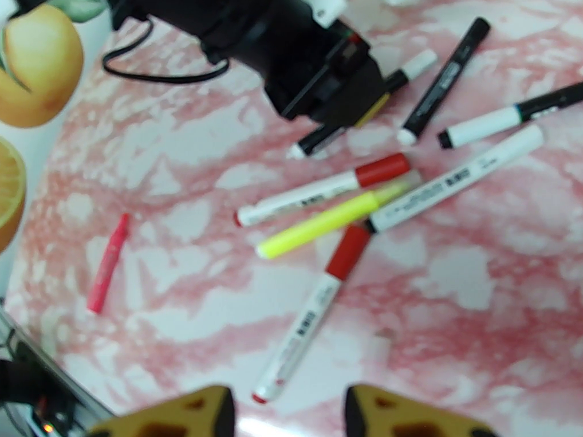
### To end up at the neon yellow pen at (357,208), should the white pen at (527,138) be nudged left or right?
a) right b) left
b)

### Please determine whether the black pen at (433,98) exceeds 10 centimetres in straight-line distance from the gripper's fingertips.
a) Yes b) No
a)

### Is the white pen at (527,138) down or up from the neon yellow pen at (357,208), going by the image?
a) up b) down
a)

